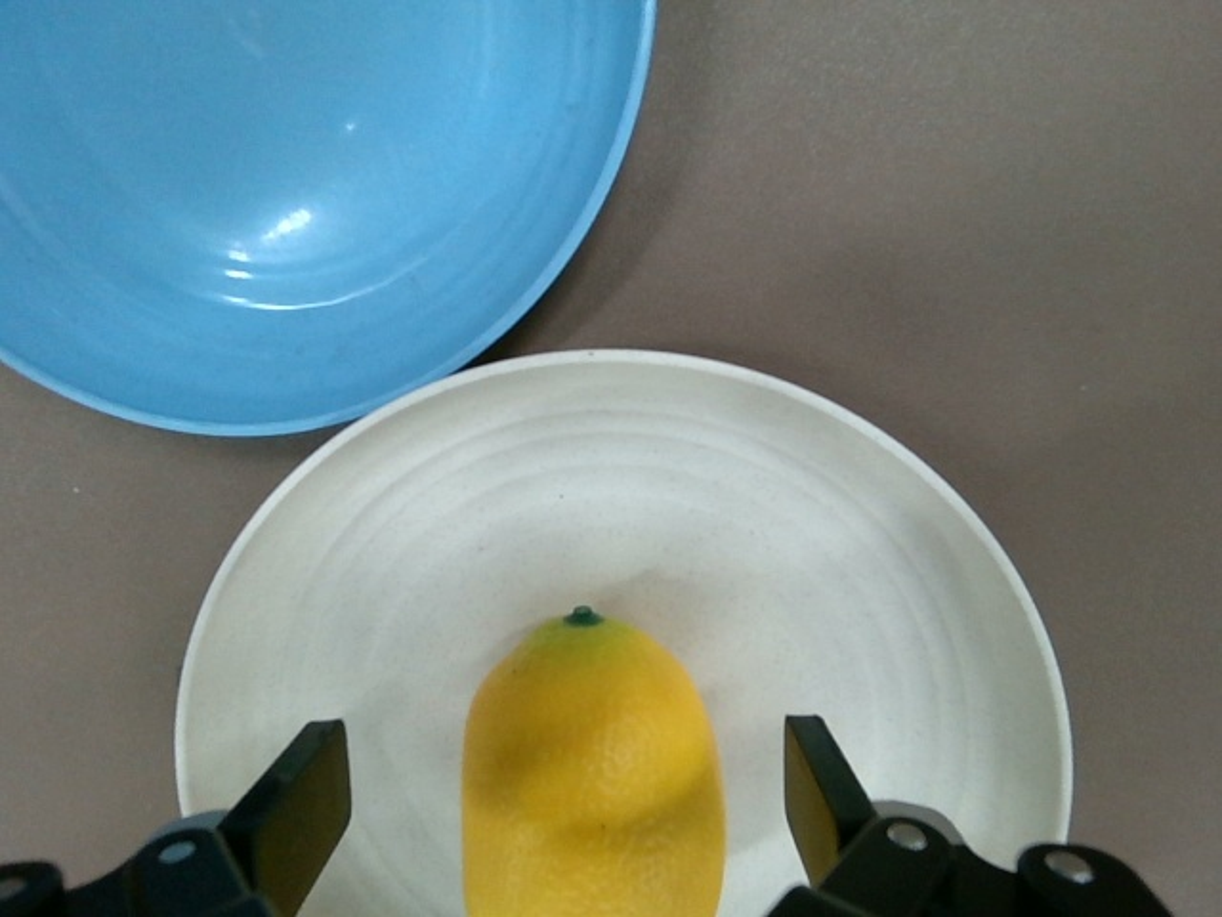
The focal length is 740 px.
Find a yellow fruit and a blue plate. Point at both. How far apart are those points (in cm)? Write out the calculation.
Yellow fruit: pixel (592, 772), depth ≈ 15.2 cm
Blue plate: pixel (277, 209), depth ≈ 18.4 cm
Difference in the image plane ≈ 15.0 cm
Depth difference = 18.4 − 15.2 = 3.2 cm
Distance = √(difference in the image plane² + depth difference²) = √(15.0² + 3.2²) = 15.3 cm
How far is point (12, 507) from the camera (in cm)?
21.2
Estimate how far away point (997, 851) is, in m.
0.190
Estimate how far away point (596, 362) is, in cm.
16.4
